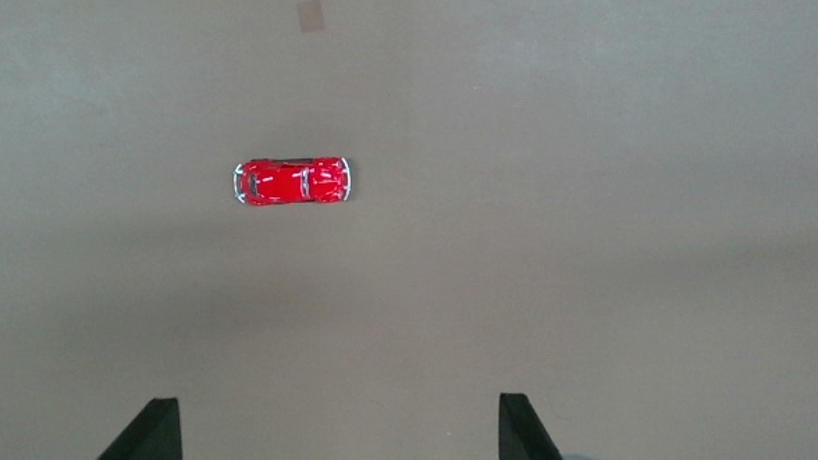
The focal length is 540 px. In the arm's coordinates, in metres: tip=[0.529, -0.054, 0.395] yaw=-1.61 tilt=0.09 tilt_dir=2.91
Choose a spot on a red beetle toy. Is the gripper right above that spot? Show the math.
Red beetle toy: at (291, 179)
Where the gripper would land: (373, 195)
Gap right in the image ≈ -0.079 m
Gap up in the image ≈ 0.022 m
Image right, in the arm's axes = (cos(yaw), sin(yaw)) = (cos(-1.61), sin(-1.61)) = (-0.039, -0.999)
Image up, in the arm's axes = (-sin(yaw), cos(yaw)) = (0.999, -0.039)
Move = gap right × image right + gap up × image up = -0.079 × (-0.039, -0.999) + 0.022 × (0.999, -0.039) = (0.025, 0.078) m
Target = tip + move = (0.529, -0.054) + (0.025, 0.078) = (0.554, 0.024) m
Distance to move = √(0.025² + 0.078²) = 0.082 m
Lined up (within 0.02 m)? 0.082 ≥ 0.02, so no
